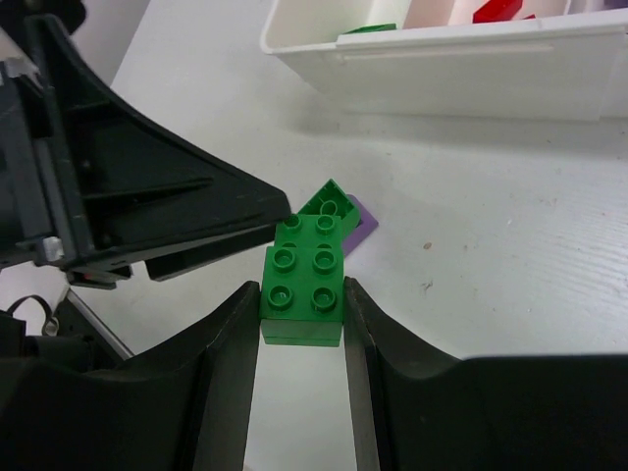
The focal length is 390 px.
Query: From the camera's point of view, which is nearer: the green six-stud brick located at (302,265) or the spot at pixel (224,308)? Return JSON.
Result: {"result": "spot at pixel (224,308)"}
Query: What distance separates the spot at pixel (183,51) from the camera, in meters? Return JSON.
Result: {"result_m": 0.479}
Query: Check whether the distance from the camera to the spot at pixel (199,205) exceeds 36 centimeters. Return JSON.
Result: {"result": false}
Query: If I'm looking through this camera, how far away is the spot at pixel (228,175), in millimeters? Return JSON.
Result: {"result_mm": 164}
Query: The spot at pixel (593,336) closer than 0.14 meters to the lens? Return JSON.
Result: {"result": false}
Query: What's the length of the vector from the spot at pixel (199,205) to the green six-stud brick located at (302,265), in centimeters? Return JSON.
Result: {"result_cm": 4.9}
